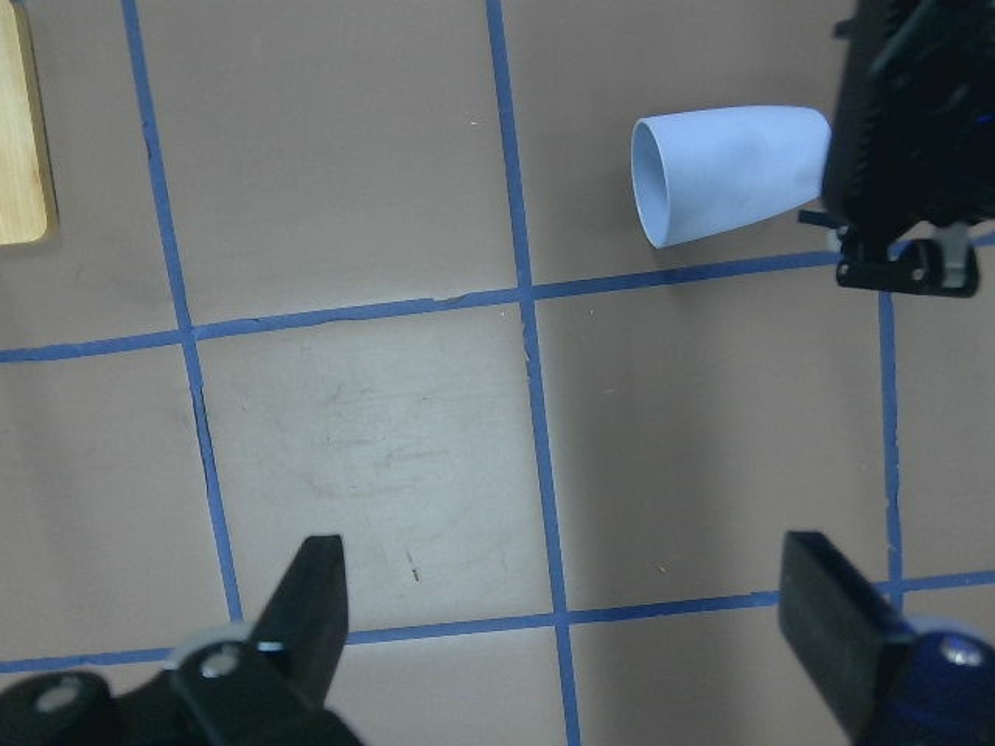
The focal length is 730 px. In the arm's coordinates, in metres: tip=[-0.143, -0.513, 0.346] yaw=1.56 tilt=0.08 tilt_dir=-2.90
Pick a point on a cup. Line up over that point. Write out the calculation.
Cup: at (712, 170)
Going straight down, the gripper lands at: (549, 363)
Error right in the picture ≈ 0.092 m
Error up in the picture ≈ 0.118 m
Picture right, in the arm's axes = (cos(yaw), sin(yaw)) = (cos(1.56), sin(1.56)) = (0.011, 1.000)
Picture up, in the arm's axes = (-sin(yaw), cos(yaw)) = (-1.000, 0.011)
Move = error right × picture right + error up × picture up = 0.092 × (0.011, 1.000) + 0.118 × (-1.000, 0.011) = (-0.117, 0.093) m
Target = tip + move = (-0.143, -0.513) + (-0.117, 0.093) = (-0.260, -0.420) m
Distance to move = √((-0.117)² + 0.093²) = 0.149 m
Lined up before the move (within 0.02 m)? 0.149 ≥ 0.02, so no
